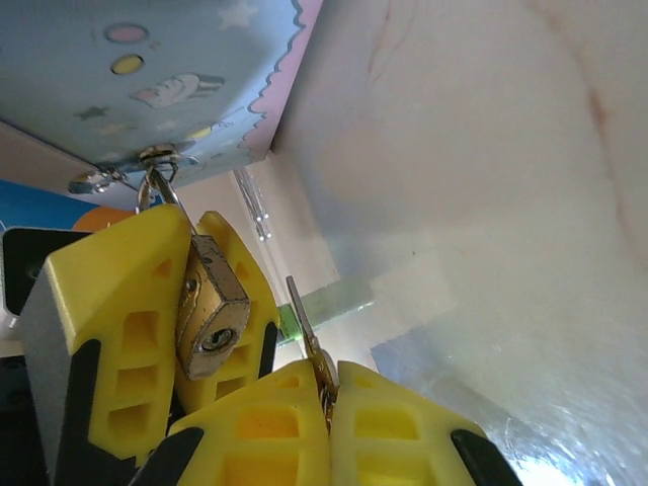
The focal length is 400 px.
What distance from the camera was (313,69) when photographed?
0.323 ft

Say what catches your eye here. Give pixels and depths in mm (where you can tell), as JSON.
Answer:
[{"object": "key", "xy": [302, 322]}, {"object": "padlock", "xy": [211, 309], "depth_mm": 93}]

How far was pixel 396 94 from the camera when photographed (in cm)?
6.6

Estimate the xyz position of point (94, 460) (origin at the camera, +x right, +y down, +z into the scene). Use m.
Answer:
(-0.054, 0.052, 0.094)

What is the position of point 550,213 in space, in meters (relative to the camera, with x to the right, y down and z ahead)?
(0.026, -0.003, 0.044)

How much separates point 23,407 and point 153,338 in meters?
0.058

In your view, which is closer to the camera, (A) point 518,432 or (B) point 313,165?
(A) point 518,432

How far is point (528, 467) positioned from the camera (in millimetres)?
72

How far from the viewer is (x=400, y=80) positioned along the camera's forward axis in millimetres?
63

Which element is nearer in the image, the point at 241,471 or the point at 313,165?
the point at 241,471

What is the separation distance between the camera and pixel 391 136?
7.3 centimetres

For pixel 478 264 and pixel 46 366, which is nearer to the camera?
pixel 478 264

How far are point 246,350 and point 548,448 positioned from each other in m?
0.082

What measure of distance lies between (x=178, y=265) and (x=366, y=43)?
2.63 inches

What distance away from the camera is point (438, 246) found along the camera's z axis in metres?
0.072

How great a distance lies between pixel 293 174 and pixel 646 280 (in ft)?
0.482

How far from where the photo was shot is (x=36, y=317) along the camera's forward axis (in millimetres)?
102

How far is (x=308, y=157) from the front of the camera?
136 millimetres
